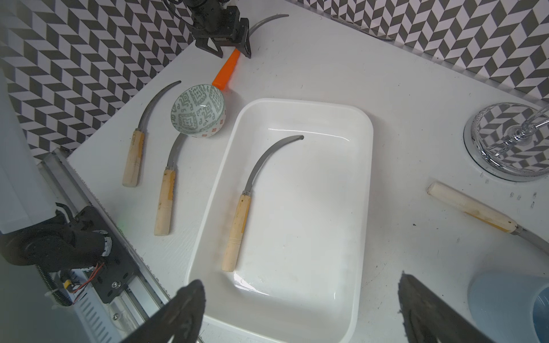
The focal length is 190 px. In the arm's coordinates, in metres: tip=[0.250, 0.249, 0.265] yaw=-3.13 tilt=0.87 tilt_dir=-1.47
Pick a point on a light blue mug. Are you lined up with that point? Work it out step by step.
Light blue mug: at (511, 306)
Spot straight below the gripper: (302, 273)
Error right in the picture ≈ 0.289 m
Error up in the picture ≈ -0.035 m
Picture right, in the arm's axes = (cos(yaw), sin(yaw)) = (cos(-3.13), sin(-3.13)) = (-1.000, -0.012)
Picture up, in the arm's axes = (-sin(yaw), cos(yaw)) = (0.012, -1.000)
Move = error right × picture right + error up × picture up = 0.289 × (-1.000, -0.012) + (-0.035) × (0.012, -1.000) = (-0.289, 0.032) m
Goal = tip + move = (0.250, 0.249) + (-0.289, 0.032) = (-0.039, 0.281) m
Distance to move = √((-0.289)² + 0.032²) = 0.291 m
Lined up (within 0.02 m)? 0.291 ≥ 0.02, so no
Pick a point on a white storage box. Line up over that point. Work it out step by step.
White storage box: at (312, 226)
Spot straight below the gripper: (302, 273)
Error right in the picture ≈ 0.020 m
Error up in the picture ≈ 0.071 m
Picture right, in the arm's axes = (cos(yaw), sin(yaw)) = (cos(-3.13), sin(-3.13)) = (-1.000, -0.012)
Picture up, in the arm's axes = (-sin(yaw), cos(yaw)) = (0.012, -1.000)
Move = error right × picture right + error up × picture up = 0.020 × (-1.000, -0.012) + 0.071 × (0.012, -1.000) = (-0.019, -0.071) m
Goal = tip + move = (0.250, 0.249) + (-0.019, -0.071) = (0.231, 0.178) m
Distance to move = √((-0.019)² + (-0.071)²) = 0.073 m
Lined up already (within 0.02 m)? 0.073 ≥ 0.02, so no
